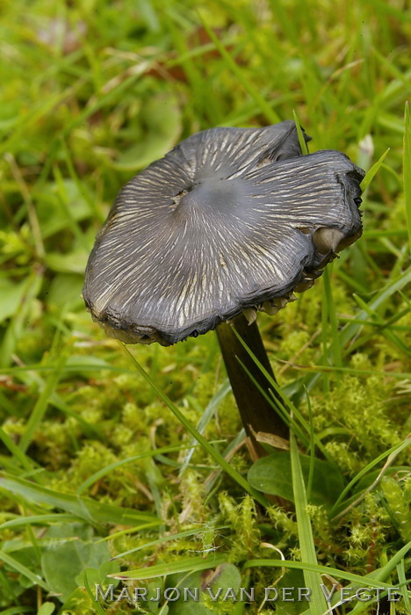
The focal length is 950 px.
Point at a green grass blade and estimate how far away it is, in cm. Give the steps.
Location: (306, 531)
Edges: (292, 433), (318, 614)
Span in pixels = sqrt((318 - 292)^2 + (614 - 433)^2) = 183 px
Actual span: about 3.3 cm
Depth = focal length * actual span / span in pixels = 950 * 3.3 / 183 = 17.1 cm
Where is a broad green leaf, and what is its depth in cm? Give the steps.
Location: (282, 479)
Edges: (248, 471), (343, 485)
Span in pixels = sqrt((343 - 248)^2 + (485 - 471)^2) = 96 px
Actual span: about 1.8 cm
Depth = focal length * actual span / span in pixels = 950 * 1.8 / 96 = 17.8 cm
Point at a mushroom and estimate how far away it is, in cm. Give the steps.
Location: (223, 245)
Edges: (123, 340), (334, 150)
Span in pixels = sqrt((334 - 123)^2 + (340 - 150)^2) = 284 px
Actual span: about 4.9 cm
Depth = focal length * actual span / span in pixels = 950 * 4.9 / 284 = 16.4 cm
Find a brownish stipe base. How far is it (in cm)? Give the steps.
Location: (244, 384)
Edges: (234, 319), (265, 452)
Span in pixels = sqrt((265 - 234)^2 + (452 - 319)^2) = 137 px
Actual span: about 2.6 cm
Depth = focal length * actual span / span in pixels = 950 * 2.6 / 137 = 18.0 cm
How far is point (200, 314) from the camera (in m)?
0.152
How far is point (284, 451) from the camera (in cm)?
18.5
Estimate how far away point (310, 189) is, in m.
0.162
